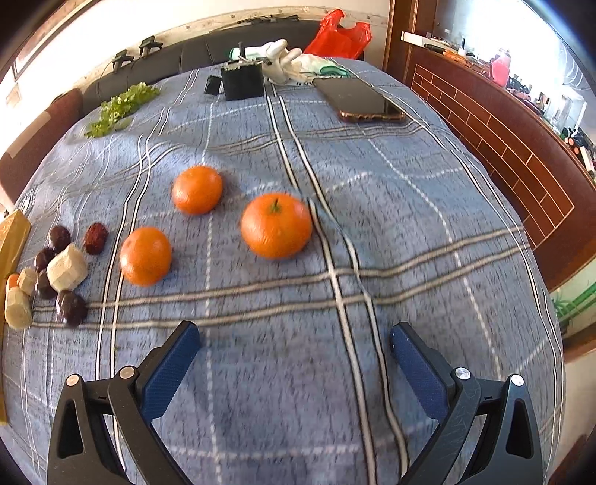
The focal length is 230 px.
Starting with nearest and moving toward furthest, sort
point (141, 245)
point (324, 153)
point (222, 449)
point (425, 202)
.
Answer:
point (222, 449) < point (141, 245) < point (425, 202) < point (324, 153)

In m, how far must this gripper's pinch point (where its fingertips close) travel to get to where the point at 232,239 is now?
0.063

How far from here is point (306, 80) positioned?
0.874ft

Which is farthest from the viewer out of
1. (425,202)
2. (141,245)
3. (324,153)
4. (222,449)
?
(324,153)

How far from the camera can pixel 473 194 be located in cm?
13.2

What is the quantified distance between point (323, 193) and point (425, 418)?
0.149 metres

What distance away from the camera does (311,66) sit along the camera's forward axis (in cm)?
29.4

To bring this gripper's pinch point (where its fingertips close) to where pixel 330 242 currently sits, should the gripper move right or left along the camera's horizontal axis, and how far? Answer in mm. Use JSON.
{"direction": "right", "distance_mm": 19}

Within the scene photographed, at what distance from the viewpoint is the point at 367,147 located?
0.180m

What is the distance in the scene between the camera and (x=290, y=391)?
0.093 meters

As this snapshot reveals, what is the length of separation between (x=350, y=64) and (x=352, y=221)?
43.7 cm

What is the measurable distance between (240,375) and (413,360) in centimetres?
7.9

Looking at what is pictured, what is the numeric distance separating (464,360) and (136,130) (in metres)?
0.418

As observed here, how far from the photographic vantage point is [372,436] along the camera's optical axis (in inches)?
2.93

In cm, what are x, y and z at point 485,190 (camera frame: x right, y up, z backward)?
(15.8, 5.5, -13.4)

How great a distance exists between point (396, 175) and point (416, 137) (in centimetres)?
8.4

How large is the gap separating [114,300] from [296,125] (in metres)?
0.222

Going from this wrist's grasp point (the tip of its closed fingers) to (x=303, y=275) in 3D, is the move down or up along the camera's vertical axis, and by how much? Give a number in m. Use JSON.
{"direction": "up", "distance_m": 0.027}

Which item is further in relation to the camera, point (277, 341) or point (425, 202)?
point (425, 202)

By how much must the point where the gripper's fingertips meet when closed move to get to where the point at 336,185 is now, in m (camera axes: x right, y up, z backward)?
(0.028, 0.086, -0.022)

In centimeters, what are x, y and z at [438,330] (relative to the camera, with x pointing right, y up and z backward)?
(7.5, -3.8, -9.8)

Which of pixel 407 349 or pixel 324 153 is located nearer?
pixel 407 349

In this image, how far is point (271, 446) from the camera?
79 millimetres

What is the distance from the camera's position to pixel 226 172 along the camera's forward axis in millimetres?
151

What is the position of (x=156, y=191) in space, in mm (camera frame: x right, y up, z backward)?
(-120, 58, -167)

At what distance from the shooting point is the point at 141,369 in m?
0.064
